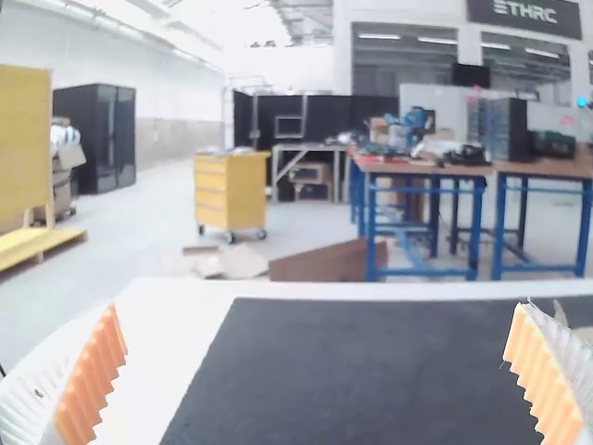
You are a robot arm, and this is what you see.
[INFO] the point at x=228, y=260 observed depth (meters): 4.76
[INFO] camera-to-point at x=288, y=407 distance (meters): 0.59
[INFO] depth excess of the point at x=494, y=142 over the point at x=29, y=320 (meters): 0.50
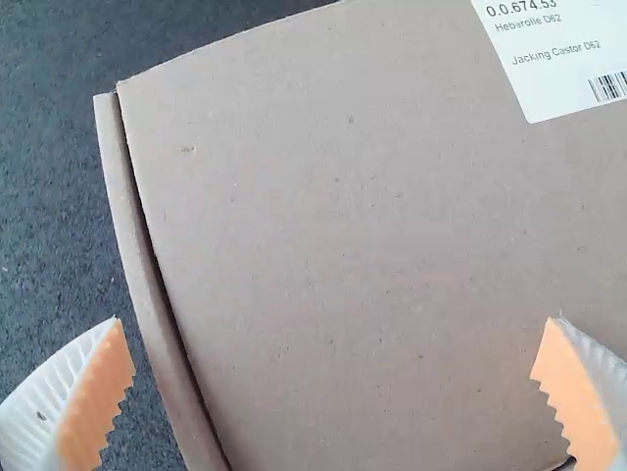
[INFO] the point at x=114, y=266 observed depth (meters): 0.20
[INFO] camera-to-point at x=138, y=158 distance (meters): 0.12
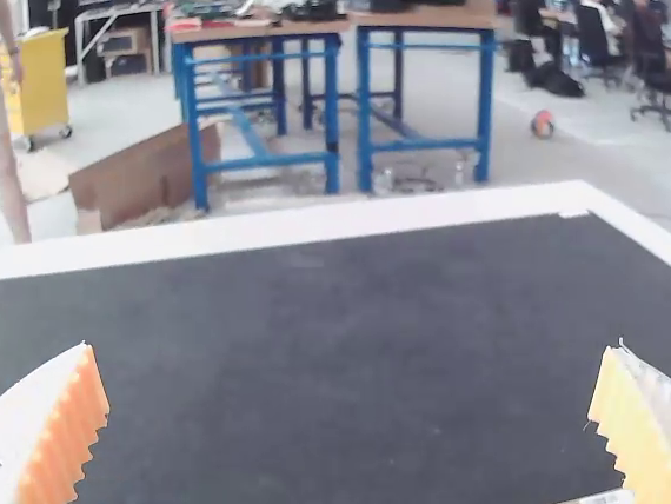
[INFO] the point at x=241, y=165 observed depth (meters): 3.38
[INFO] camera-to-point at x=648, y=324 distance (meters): 0.74
